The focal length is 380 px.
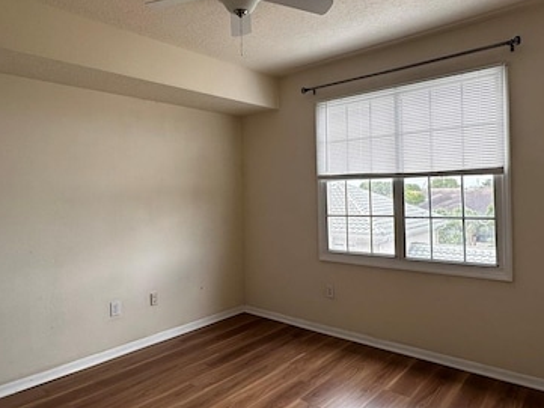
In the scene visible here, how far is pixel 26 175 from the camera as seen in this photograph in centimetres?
280

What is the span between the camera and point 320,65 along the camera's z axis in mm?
3641

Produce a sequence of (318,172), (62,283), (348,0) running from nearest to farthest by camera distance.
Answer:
(348,0), (62,283), (318,172)

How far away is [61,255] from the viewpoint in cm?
300

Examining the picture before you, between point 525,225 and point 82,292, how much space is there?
3.37 metres

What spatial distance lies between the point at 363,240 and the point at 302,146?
111 cm

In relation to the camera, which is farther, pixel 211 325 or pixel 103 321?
pixel 211 325

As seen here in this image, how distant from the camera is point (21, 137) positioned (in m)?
2.78

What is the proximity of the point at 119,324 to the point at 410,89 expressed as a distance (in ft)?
10.4

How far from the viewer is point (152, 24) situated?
267 centimetres

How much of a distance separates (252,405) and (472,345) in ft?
5.52

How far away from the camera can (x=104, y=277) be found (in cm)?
325

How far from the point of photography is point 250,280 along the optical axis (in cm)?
442

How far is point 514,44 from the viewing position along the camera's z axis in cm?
257

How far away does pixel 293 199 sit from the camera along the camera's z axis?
13.0 ft

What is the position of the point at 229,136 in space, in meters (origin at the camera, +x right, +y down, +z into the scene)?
(-0.48, -0.77, 4.27)

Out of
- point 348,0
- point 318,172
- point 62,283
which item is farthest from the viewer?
point 318,172

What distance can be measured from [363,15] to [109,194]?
8.13 feet

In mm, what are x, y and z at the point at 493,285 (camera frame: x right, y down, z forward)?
(1595, 582, 2766)

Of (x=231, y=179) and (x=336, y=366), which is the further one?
(x=231, y=179)

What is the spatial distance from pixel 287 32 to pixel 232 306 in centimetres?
293

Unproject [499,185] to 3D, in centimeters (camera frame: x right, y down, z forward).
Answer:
(163, -13, 273)
